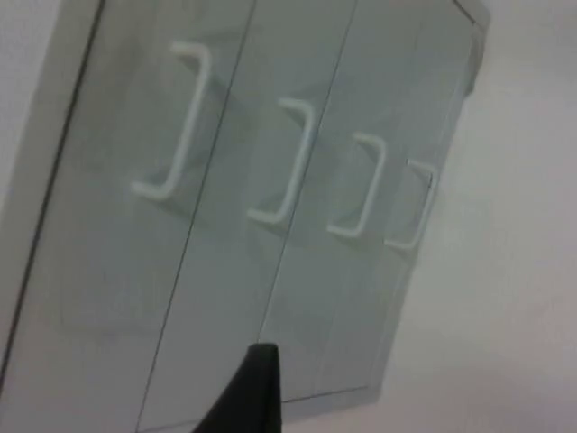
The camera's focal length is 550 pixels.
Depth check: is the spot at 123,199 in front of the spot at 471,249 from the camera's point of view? yes
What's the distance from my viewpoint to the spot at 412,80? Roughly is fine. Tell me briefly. Approximately 41 cm.
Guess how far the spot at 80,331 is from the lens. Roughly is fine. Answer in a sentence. The depth is 26 cm.
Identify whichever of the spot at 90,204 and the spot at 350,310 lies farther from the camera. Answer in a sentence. I think the spot at 350,310.
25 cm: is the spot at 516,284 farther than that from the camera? yes
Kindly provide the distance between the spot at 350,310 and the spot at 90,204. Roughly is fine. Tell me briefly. About 24 cm apart.
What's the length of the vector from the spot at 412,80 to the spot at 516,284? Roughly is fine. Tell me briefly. roughly 17 cm
